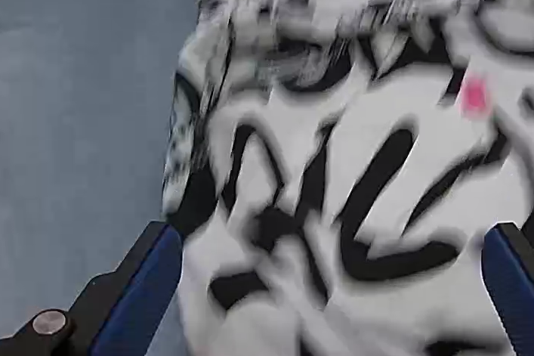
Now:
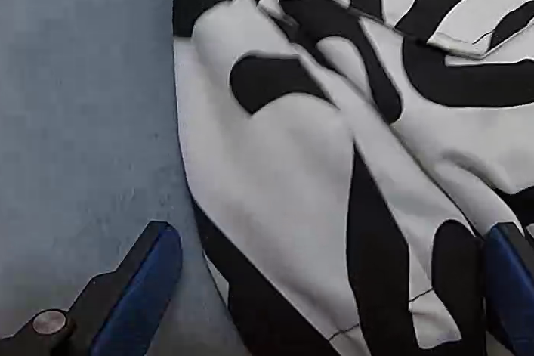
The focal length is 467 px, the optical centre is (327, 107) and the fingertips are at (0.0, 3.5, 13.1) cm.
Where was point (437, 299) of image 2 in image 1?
out of view
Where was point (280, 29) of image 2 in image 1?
[242, 244]
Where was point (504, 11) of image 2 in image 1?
[428, 183]
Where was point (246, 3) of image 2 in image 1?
[218, 223]
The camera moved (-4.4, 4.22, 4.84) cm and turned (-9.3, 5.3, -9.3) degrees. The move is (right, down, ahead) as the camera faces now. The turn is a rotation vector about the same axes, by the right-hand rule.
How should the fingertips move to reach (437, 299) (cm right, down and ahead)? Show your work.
Same point in image 1: out of view, so can't triangulate
Depth ≈ 10.8 cm
Right of the camera ≈ 2.8 cm
Down from the camera ≈ 4.8 cm
From the fingertips = (right, down, depth) - fingertips = (2.8, 4.8, 10.8) - (0.0, 3.5, 13.1) = (2.8, 1.3, -2.3) cm
If I closed now, would that point be between the fingertips? maybe
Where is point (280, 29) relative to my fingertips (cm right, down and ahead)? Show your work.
Same point in image 1: (242, 244)
Lens distortion: small
With the camera's turn undone = (242, 244) rotated by (9.3, -5.3, 9.3) degrees = (185, 149)
Shift in y = 149 - 29 = 120 px
Pixels from centre = 149 - 107 = 42 px
Depth = (focal length · move down - pixels from centre · move ahead) / shift = (467 · 4.22 - 42 · 4.84) / 120 = (1970.74 - 203.28) / 120 = 1767.46 / 120 = 14.7 cm
Right of the camera = (x - centre x) · depth / focal length = (280 - 327) · 14.7 / 467 = -1.5 cm
Down from the camera = (y - centre y) · depth / focal length = (29 - 107) · 14.7 / 467 = -2.5 cm
From the fingertips = (right, down, depth) - fingertips = (-1.5, -2.5, 14.7) - (0.0, 3.5, 13.1) = (-1.5, -6.0, 1.6) cm
If I closed now, would that point be between the fingertips? no
